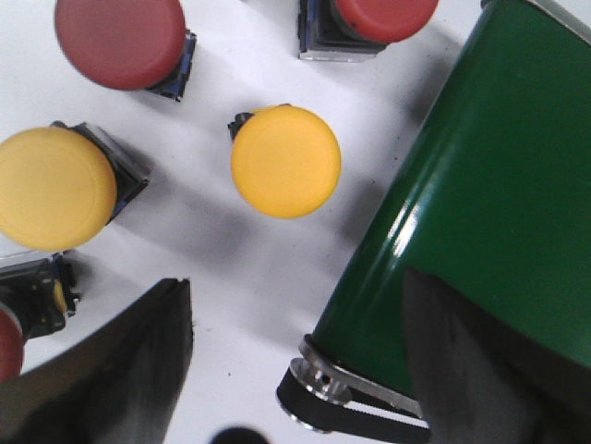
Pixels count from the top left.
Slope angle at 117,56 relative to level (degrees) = 1
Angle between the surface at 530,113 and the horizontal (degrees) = 1
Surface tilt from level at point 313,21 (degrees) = 87
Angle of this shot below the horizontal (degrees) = 75
